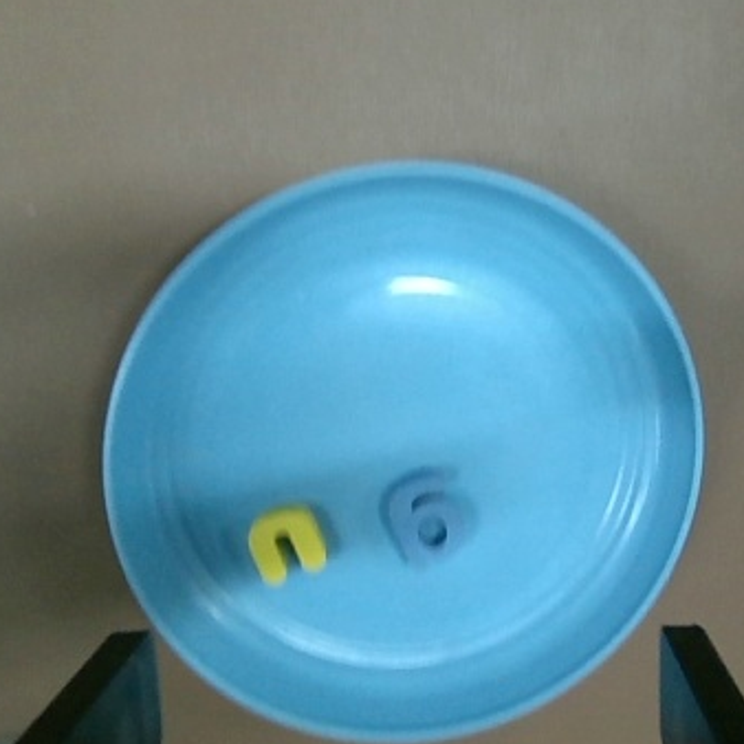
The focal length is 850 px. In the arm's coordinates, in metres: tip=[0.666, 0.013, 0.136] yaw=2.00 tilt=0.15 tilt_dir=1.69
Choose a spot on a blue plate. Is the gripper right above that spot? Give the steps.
Blue plate: pixel (410, 379)
Where the gripper would land: (374, 439)
Offset right in the image ≈ 0.013 m
Offset up in the image ≈ 0.021 m
Image right, in the arm's axes = (cos(yaw), sin(yaw)) = (cos(2.00), sin(2.00)) = (-0.416, 0.909)
Image up, in the arm's axes = (-sin(yaw), cos(yaw)) = (-0.909, -0.416)
Move = offset right × image right + offset up × image up = 0.013 × (-0.416, 0.909) + 0.021 × (-0.909, -0.416) = (-0.024, 0.003) m
New position = tip + move = (0.666, 0.013) + (-0.024, 0.003) = (0.642, 0.016) m
Length of the move = √((-0.024)² + 0.003²) = 0.024 m
Lined up (within 0.02 m)? 0.024 ≥ 0.02, so no
